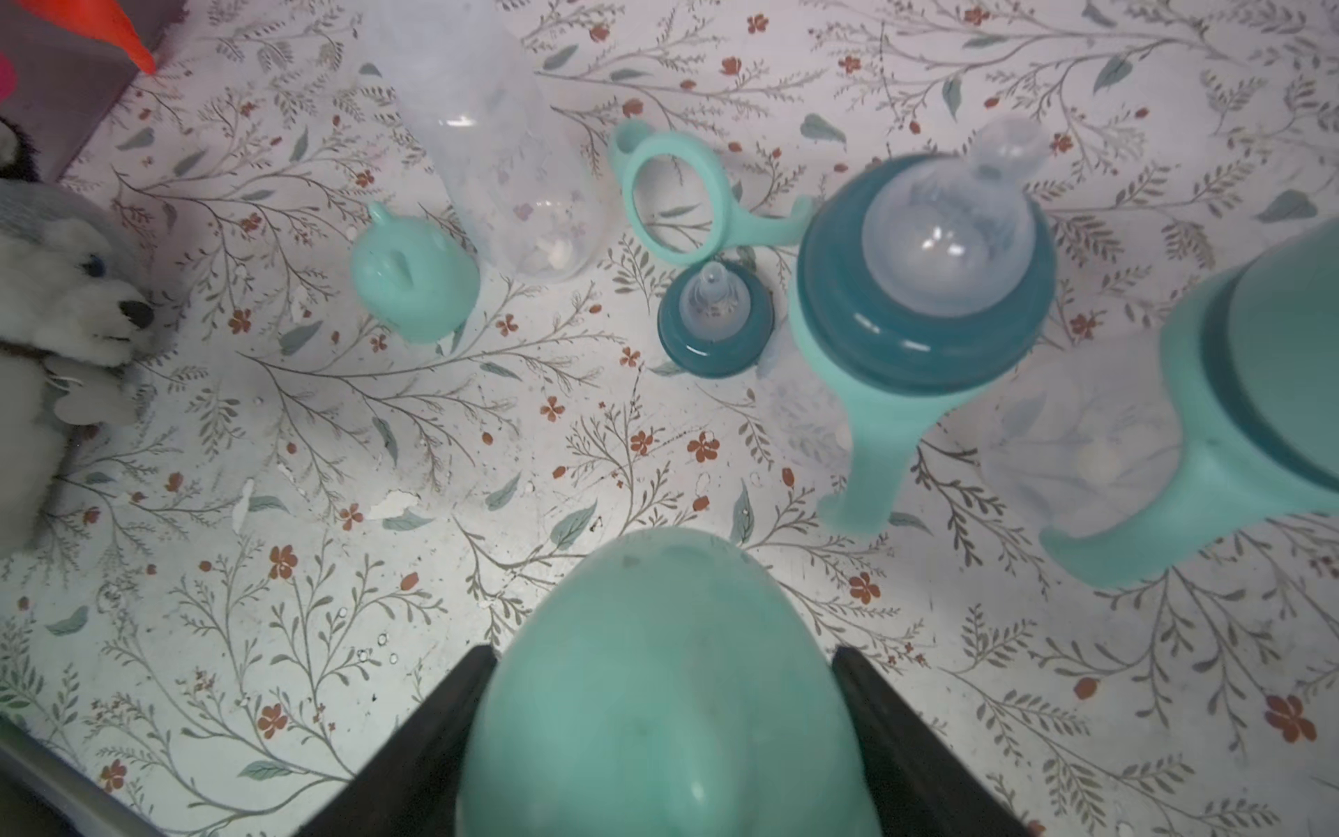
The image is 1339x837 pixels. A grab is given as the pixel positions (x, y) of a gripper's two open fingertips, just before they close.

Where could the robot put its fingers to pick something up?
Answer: [[772, 224], [1068, 356]]

